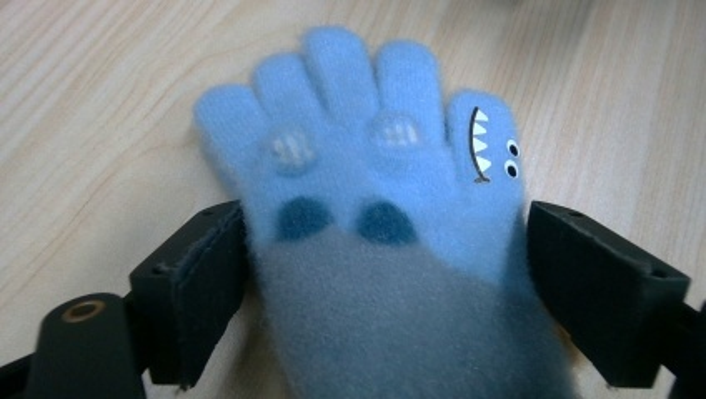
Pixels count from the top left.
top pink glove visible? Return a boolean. False
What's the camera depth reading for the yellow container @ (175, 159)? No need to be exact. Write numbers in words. No yellow container visible
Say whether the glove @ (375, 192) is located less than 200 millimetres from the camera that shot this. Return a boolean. True
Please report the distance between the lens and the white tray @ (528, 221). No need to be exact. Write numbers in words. Not in view
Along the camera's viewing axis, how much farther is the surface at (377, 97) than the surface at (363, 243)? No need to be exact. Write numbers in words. Thirty-four millimetres
